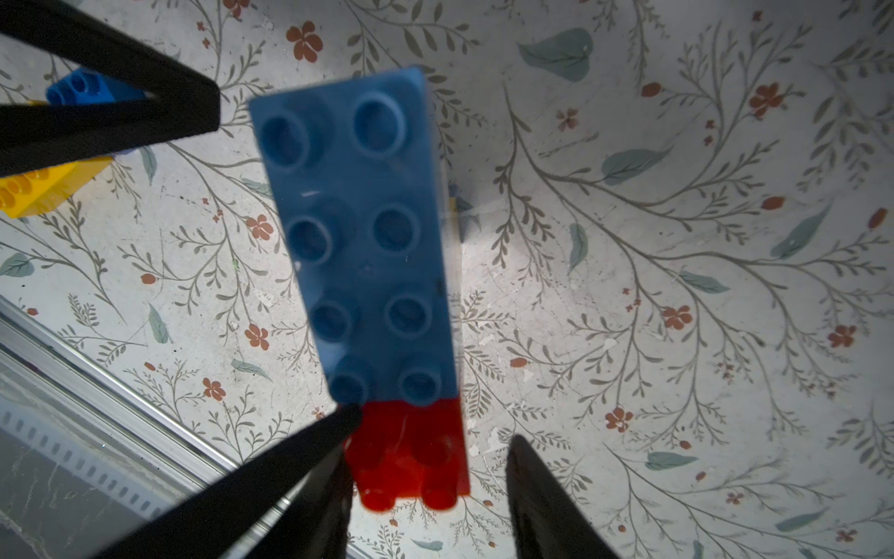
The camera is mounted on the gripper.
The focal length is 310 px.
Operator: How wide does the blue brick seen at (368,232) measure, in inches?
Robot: 1
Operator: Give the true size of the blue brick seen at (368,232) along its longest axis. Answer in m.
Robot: 0.06
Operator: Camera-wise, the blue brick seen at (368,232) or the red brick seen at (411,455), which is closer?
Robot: blue brick
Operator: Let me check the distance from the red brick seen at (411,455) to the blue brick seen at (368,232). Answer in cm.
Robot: 5
